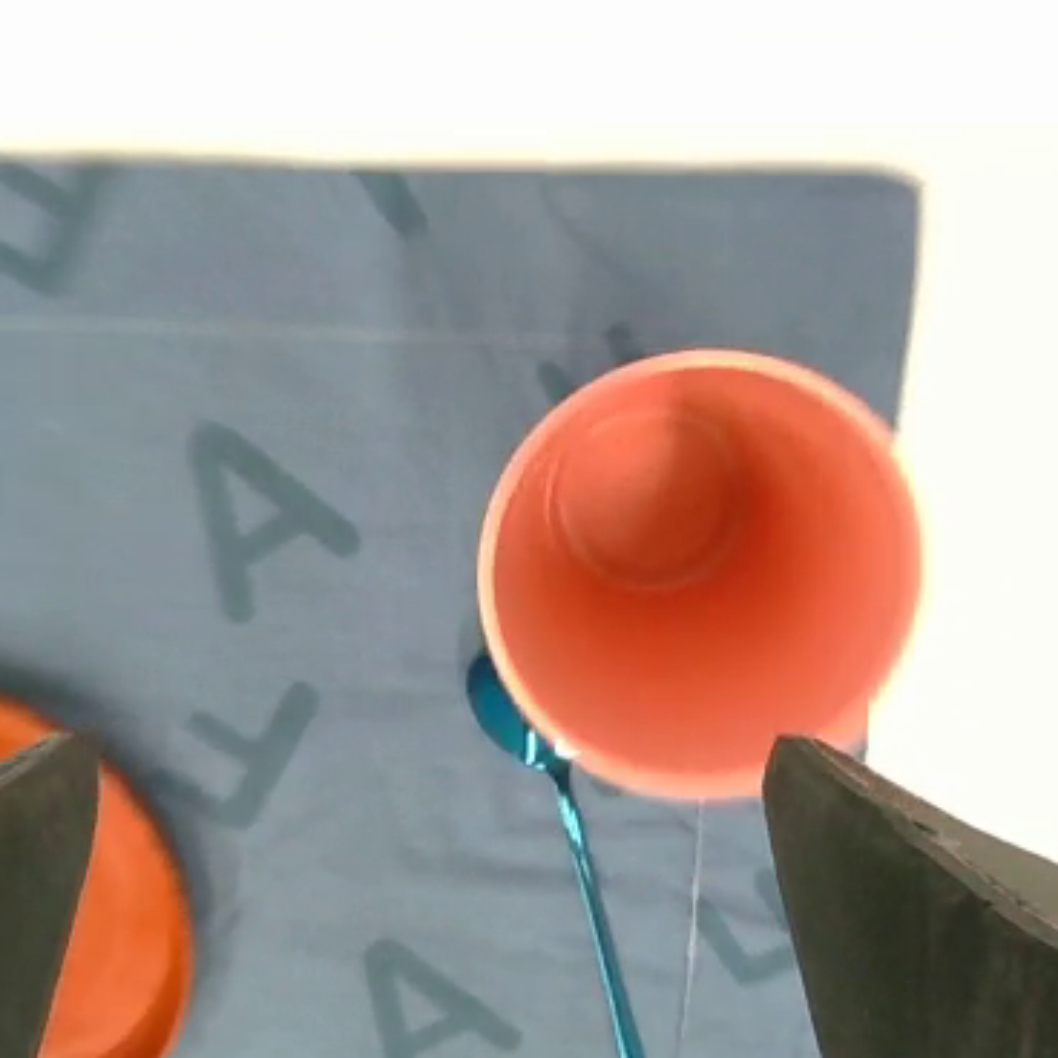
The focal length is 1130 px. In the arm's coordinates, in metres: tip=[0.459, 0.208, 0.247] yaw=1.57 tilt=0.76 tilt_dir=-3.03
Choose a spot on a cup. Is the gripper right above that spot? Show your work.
Cup: pixel (700, 539)
Spot straight below the gripper: (502, 589)
Gap right in the picture ≈ 0.059 m
Gap up in the picture ≈ 0.016 m
Picture right, in the arm's axes = (cos(yaw), sin(yaw)) = (cos(1.57), sin(1.57)) = (0.001, 1.000)
Picture up, in the arm's axes = (-sin(yaw), cos(yaw)) = (-1.000, 0.001)
Move = gap right × picture right + gap up × picture up = 0.059 × (0.001, 1.000) + 0.016 × (-1.000, 0.001) = (-0.016, 0.059) m
Target = tip + move = (0.459, 0.208) + (-0.016, 0.059) = (0.443, 0.267) m
Length of the move = √((-0.016)² + 0.059²) = 0.061 m
Lined up (within 0.02 m)? 0.061 ≥ 0.02, so no
